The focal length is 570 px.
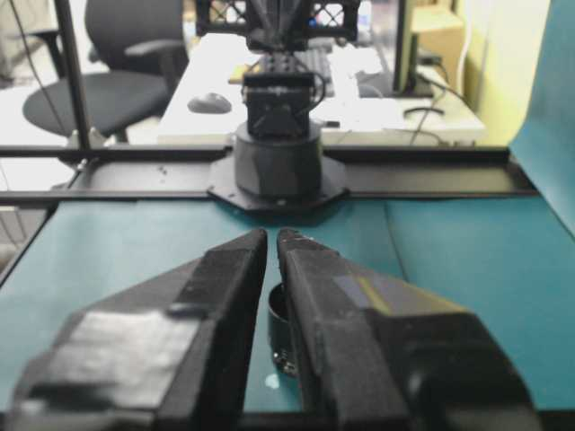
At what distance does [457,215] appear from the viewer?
801 mm

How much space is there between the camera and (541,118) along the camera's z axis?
35.62 inches

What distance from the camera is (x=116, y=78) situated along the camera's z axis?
233.9cm

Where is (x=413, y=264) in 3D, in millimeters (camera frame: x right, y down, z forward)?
(140, 28, 687)

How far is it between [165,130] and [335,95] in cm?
45.6

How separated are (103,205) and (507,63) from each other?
4.711ft

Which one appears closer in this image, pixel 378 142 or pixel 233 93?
pixel 378 142

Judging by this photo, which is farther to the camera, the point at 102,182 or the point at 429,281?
the point at 102,182

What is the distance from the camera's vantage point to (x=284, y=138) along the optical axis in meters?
0.754

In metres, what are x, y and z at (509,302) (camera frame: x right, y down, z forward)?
(0.234, 0.067, 0.622)

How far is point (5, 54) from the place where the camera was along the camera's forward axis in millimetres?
3456

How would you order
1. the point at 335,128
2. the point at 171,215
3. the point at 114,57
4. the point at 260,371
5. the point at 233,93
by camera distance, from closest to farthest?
the point at 260,371 < the point at 171,215 < the point at 335,128 < the point at 233,93 < the point at 114,57

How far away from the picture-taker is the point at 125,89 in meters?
2.202

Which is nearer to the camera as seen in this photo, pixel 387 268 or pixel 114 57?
pixel 387 268

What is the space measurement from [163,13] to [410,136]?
1366mm

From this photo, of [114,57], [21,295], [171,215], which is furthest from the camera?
[114,57]

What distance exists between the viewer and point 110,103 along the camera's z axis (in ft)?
6.702

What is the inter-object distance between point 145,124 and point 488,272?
184.6cm

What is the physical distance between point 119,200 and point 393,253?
411 millimetres

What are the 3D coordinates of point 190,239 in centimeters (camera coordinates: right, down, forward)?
(-14.2, -0.3, 73.5)

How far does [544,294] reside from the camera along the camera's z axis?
0.633 meters

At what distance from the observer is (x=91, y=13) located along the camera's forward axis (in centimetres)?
228.7

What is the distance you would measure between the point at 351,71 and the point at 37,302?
4.033ft
